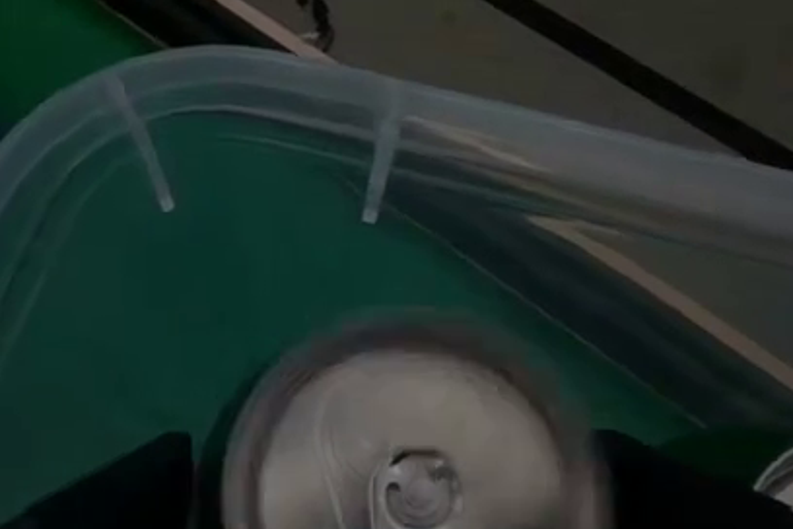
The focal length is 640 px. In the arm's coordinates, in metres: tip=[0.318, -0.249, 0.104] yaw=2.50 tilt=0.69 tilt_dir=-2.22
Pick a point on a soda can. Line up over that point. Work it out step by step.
Soda can: pixel (407, 504)
Where the gripper would land: (371, 454)
Offset right in the picture ≈ 0.002 m
Offset up in the picture ≈ -0.011 m
Picture right, in the arm's axes = (cos(yaw), sin(yaw)) = (cos(2.50), sin(2.50)) = (-0.801, 0.598)
Picture up, in the arm's axes = (-sin(yaw), cos(yaw)) = (-0.598, -0.801)
Move = offset right × picture right + offset up × picture up = 0.002 × (-0.801, 0.598) + (-0.011) × (-0.598, -0.801) = (0.005, 0.010) m
New position = tip + move = (0.318, -0.249) + (0.005, 0.010) = (0.323, -0.239) m
Length of the move = √(0.005² + 0.010²) = 0.011 m
Lined up before moving (within 0.02 m)? 0.011 < 0.02, so yes
